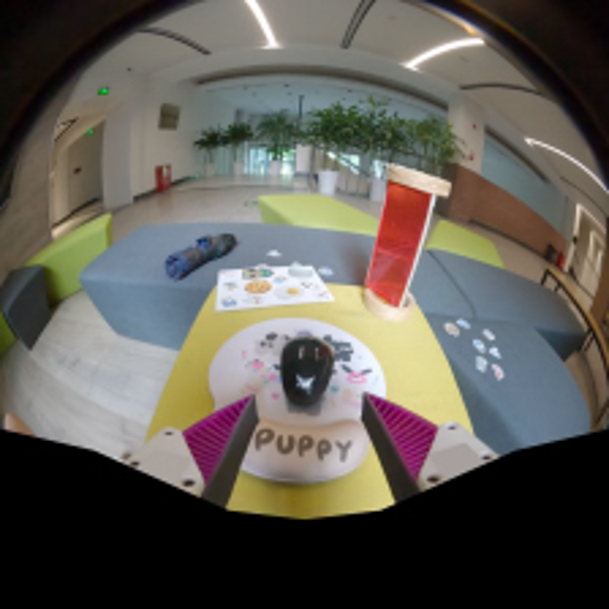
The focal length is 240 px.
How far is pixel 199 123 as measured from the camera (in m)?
4.573

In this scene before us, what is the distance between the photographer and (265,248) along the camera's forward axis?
2.319 ft

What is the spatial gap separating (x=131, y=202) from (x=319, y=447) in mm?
5128

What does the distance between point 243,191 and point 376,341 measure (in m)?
4.075

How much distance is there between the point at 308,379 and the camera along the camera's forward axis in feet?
0.800

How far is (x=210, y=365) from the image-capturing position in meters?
0.290

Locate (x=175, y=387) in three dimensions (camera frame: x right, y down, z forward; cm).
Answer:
(-16.9, 10.9, 26.3)

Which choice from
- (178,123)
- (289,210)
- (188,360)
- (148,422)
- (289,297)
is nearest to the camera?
(188,360)

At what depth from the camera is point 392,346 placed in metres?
0.355

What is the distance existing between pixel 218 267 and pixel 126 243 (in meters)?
0.543

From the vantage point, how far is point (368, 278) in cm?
42.4

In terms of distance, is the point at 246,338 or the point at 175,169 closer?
the point at 246,338

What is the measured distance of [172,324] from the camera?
0.660 m

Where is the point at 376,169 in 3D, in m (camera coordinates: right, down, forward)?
(1.431, -2.676, 4.057)

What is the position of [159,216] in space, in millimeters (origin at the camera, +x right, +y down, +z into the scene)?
(-1926, -1159, 2550)

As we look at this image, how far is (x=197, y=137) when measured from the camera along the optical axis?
15.585ft

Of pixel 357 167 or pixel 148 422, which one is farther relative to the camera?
pixel 357 167

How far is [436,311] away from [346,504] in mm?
495

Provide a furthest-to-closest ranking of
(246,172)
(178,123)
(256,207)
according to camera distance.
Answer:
1. (246,172)
2. (178,123)
3. (256,207)

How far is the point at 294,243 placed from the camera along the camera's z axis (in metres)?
0.761

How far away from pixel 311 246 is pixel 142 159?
495.8cm

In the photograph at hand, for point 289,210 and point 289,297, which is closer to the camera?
point 289,297

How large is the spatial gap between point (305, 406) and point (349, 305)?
0.733 ft
